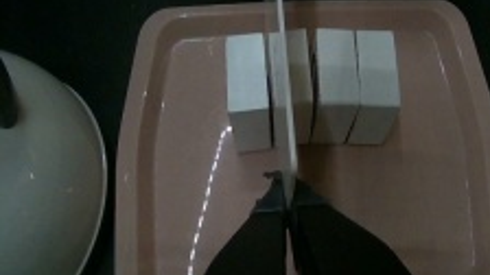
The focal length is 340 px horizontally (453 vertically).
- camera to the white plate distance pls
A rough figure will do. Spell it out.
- One hundred fifty-five millimetres.
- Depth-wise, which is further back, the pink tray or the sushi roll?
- The pink tray.
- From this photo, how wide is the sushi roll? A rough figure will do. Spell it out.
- Twenty millimetres.
